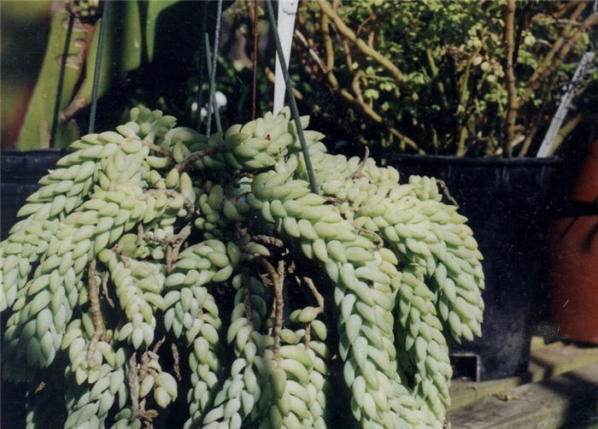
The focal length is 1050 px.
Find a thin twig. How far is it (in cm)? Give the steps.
Position in the image: (276, 302)
Endpoints: (266, 259), (279, 359)
Span in the image = sqrt((279 - 266)^2 + (359 - 259)^2) = 101 px
True span ≈ 8.5 cm
Distance = focal length * true span / span in the image = 1050 * 8.5 / 101 = 88.4 cm
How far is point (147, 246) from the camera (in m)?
0.91
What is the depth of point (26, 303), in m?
0.89
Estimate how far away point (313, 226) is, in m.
0.89
